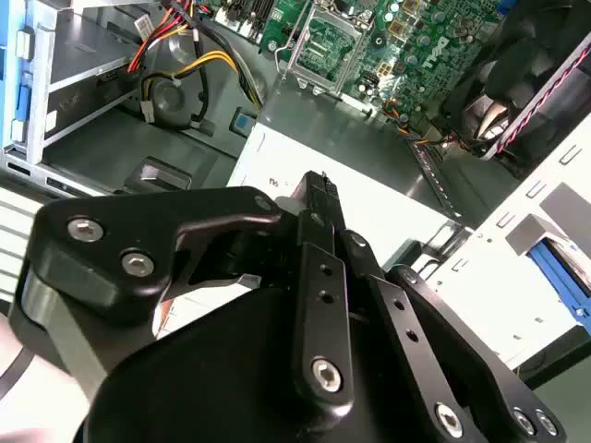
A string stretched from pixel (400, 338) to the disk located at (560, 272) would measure 33.5 centimeters.
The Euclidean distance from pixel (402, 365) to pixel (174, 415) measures 4.5 centimeters.
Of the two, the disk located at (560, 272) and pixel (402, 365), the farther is the disk located at (560, 272).
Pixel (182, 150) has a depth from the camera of 33.5 centimeters.
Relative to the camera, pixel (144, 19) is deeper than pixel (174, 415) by 22.0 centimeters.
